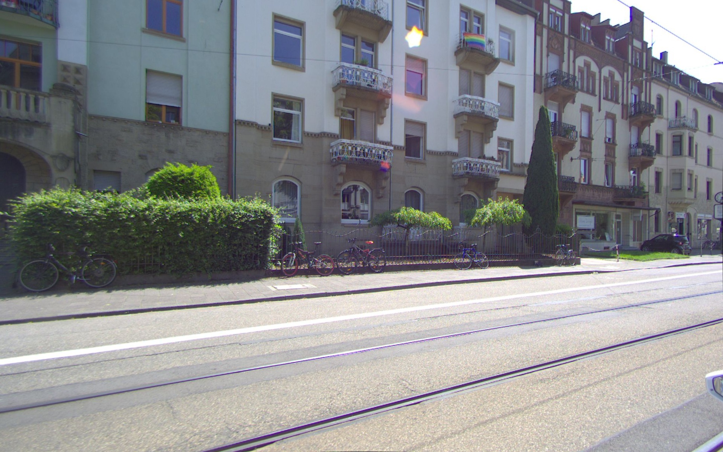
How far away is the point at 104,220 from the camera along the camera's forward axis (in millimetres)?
8801

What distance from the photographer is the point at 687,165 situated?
35750 millimetres

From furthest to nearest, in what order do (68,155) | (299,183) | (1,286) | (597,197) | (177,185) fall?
1. (597,197)
2. (299,183)
3. (68,155)
4. (177,185)
5. (1,286)

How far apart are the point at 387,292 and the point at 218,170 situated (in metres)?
10.4

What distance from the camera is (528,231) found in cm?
1815

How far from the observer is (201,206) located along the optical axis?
9.83 m

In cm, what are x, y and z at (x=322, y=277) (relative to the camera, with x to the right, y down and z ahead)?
(-118, 131, 1037)

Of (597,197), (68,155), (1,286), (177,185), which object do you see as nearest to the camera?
(1,286)

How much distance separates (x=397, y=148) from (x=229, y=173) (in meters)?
9.06

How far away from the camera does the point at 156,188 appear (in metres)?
10.4

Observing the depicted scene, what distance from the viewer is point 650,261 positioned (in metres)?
19.3

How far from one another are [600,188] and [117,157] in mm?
32849

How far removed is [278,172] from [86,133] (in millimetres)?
7225

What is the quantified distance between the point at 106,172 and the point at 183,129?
124 inches

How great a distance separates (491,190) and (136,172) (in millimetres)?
19300

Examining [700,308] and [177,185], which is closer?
[700,308]

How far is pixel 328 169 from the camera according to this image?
58.6 ft

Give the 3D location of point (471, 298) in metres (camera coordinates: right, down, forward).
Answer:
(2.34, 1.45, 8.08)

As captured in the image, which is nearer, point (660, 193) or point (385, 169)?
point (385, 169)

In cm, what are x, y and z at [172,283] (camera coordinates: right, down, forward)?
(-456, 125, 881)

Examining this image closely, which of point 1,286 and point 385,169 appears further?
point 385,169

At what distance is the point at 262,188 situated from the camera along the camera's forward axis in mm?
16705

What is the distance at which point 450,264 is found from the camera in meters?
14.0
